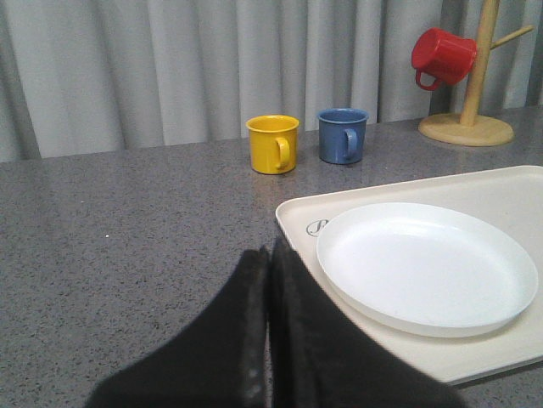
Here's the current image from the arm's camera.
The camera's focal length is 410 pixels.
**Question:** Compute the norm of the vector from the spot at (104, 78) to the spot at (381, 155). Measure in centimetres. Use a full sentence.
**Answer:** Measured point to point, the spot at (104, 78) and the spot at (381, 155) are 46.1 cm apart.

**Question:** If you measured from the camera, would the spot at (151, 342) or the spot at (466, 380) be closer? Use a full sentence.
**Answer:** From the camera's viewpoint, the closer of the spot at (151, 342) and the spot at (466, 380) is the spot at (466, 380).

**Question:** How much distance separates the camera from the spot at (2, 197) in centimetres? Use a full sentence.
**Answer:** Measured from the camera, the spot at (2, 197) is 57.1 cm away.

